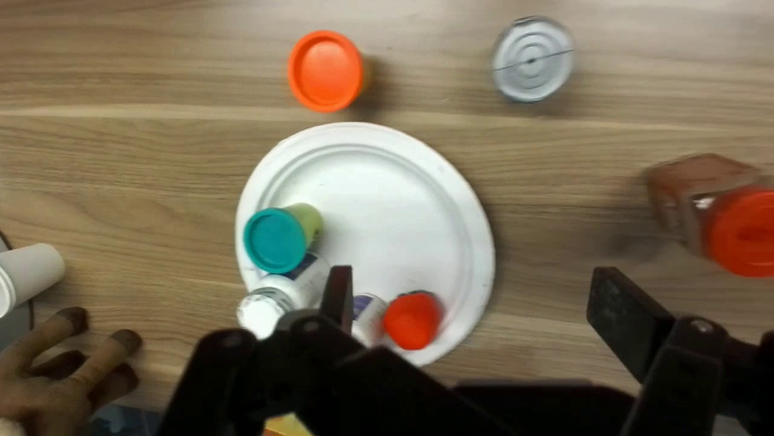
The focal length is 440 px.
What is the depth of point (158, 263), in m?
0.437
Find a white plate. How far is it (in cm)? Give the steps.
Position in the image: (407, 231)
Edge pixels: (250, 177), (491, 285)
Size in the image = √((491 - 250)² + (285 - 177)²) = 264 px
Actual size ≈ 21.3 cm
Depth = focal length × actual size / size in the image = 440 × 21.3 / 264 = 35.5 cm
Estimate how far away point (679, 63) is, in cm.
28.7
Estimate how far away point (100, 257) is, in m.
0.452
